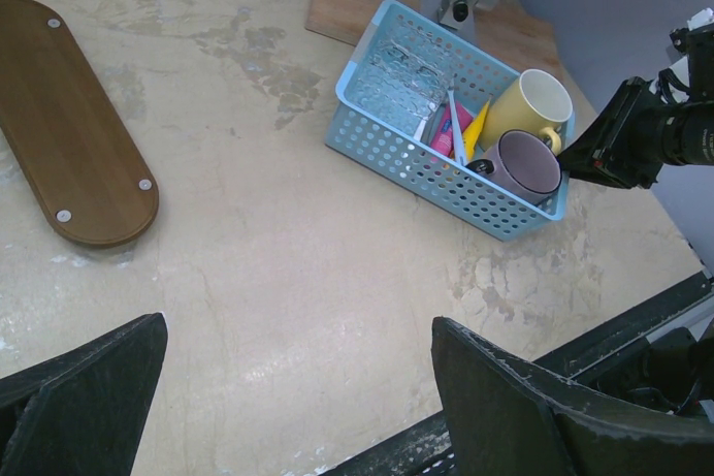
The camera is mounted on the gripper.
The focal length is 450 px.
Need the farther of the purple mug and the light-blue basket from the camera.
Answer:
The light-blue basket
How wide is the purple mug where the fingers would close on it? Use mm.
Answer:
~92 mm
